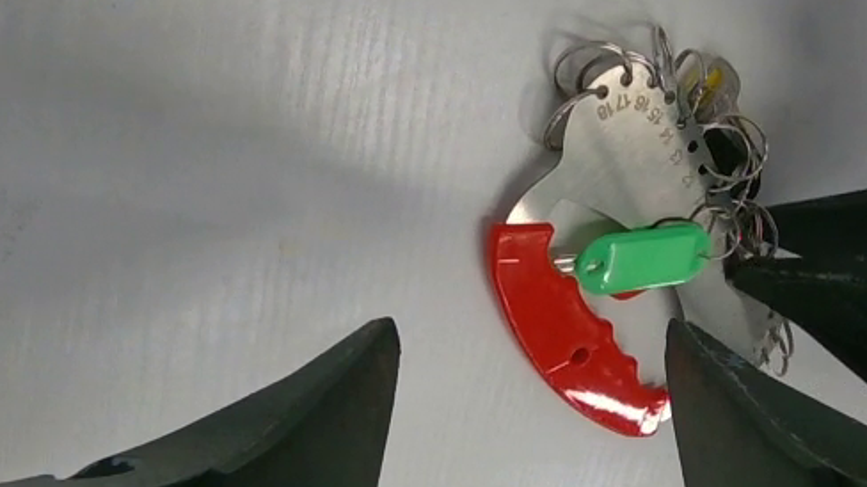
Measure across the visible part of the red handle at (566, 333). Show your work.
Real size ≈ 2.7 cm
Endpoints: (528, 360), (595, 314)
Size in pixels = sqrt((595 - 528)^2 + (360 - 314)^2) = 81 px
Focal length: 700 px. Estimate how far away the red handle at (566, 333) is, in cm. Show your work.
Depth = focal length * real size / size in pixels = 700 * 2.7 / 81 = 23.3 cm
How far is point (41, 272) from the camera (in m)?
0.14
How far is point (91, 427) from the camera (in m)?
0.16
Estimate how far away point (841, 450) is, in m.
0.08
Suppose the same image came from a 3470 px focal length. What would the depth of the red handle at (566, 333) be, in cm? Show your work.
Depth = focal length * real size / size in pixels = 3470 * 2.7 / 81 = 115.7 cm
